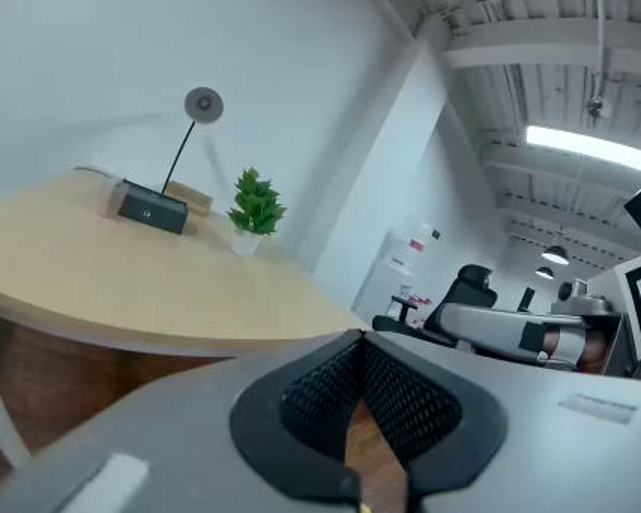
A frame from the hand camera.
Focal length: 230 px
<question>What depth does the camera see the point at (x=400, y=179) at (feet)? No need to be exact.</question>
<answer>about 5 ft</answer>
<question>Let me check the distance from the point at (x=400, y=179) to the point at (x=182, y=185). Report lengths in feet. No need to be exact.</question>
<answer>about 5 ft</answer>
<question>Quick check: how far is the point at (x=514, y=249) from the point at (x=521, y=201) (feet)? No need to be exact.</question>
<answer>about 4 ft</answer>
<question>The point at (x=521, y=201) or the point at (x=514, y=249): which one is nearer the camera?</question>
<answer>the point at (x=521, y=201)</answer>
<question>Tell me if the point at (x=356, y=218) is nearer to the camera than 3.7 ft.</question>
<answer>no</answer>
